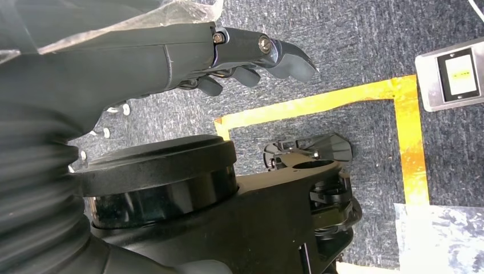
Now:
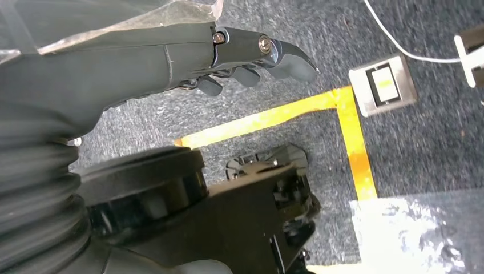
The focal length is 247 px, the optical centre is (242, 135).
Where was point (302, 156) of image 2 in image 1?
[347, 148]
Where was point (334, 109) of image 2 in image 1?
[391, 101]
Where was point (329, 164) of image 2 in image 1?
[376, 160]
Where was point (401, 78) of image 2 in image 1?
[483, 69]
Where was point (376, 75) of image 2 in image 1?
[450, 64]
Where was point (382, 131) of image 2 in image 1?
[447, 130]
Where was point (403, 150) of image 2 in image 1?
[471, 155]
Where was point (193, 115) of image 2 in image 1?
[235, 94]
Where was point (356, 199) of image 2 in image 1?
[403, 202]
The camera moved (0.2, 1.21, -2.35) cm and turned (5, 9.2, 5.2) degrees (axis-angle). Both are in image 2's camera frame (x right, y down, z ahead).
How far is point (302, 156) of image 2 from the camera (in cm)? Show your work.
In image 1: (347, 148)
Lens distortion: small
Without the rotation = (347, 148) rotated by (-5, -9.2, -5.2) degrees = (305, 161)
Disparity in y = 161 - 156 = 5 px, too small to triangulate
Depth by eye ≈ 65.3 cm
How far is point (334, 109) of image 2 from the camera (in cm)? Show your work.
In image 1: (391, 101)
Lens distortion: small
Without the rotation = (391, 101) rotated by (-5, -9.2, -5.2) degrees = (338, 114)
Disparity in y = 114 - 109 = 5 px, too small to triangulate
Depth by eye ≈ 62.2 cm
